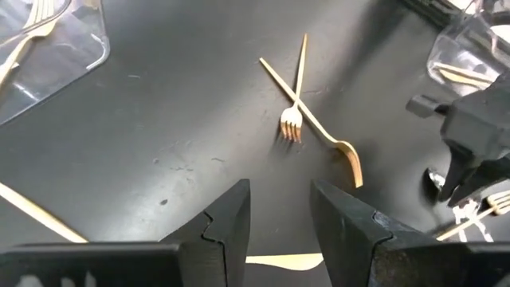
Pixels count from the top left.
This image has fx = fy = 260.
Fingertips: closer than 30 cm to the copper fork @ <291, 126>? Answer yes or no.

Yes

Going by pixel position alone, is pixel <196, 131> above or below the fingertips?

Above

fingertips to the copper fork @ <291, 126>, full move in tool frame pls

Right: 3.1 cm, down: 3.2 cm, forward: 21.5 cm

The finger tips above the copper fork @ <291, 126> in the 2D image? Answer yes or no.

No

